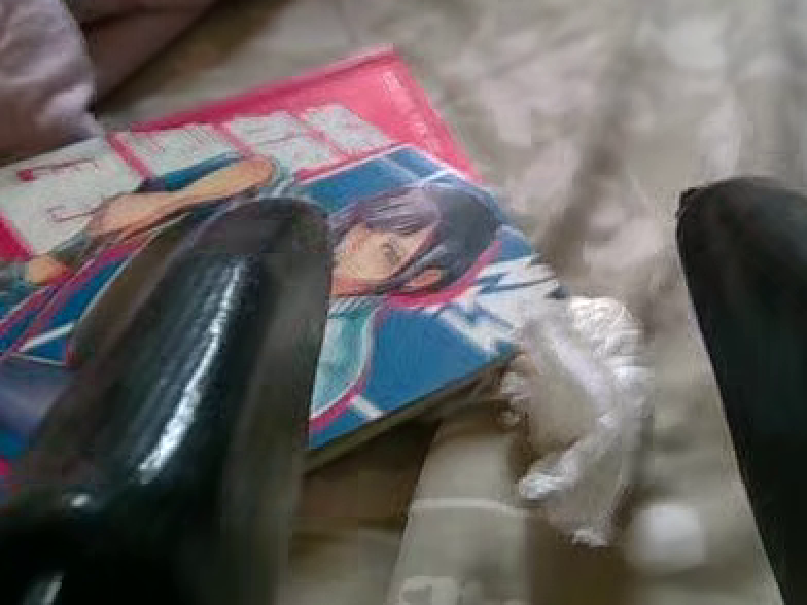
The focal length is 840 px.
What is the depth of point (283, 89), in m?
0.32
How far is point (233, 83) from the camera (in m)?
0.34
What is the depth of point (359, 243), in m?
0.27
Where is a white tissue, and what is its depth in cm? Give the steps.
Position in the image: (579, 383)
Opposite edges: (575, 299), (575, 540)
Apparent size = 540 − 299 = 241 px
Real size ≈ 6.9 cm
Distance = focal length × real size / apparent size = 840 × 6.9 / 241 = 24.0 cm
